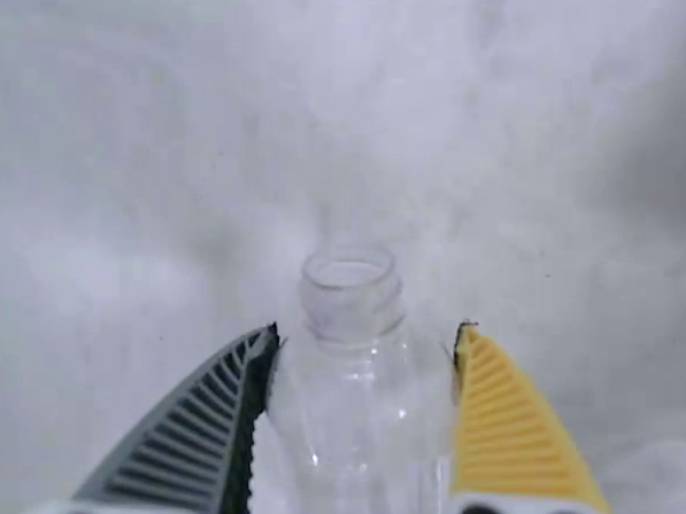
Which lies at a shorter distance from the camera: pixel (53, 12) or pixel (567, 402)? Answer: Pixel (53, 12)
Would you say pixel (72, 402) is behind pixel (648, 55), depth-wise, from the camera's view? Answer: Yep
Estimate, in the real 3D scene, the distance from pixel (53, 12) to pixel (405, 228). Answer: 98 mm
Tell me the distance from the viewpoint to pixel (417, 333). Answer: 148 mm
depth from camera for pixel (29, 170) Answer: 131 mm
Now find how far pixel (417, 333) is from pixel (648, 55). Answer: 89 mm
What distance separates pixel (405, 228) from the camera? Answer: 137 mm
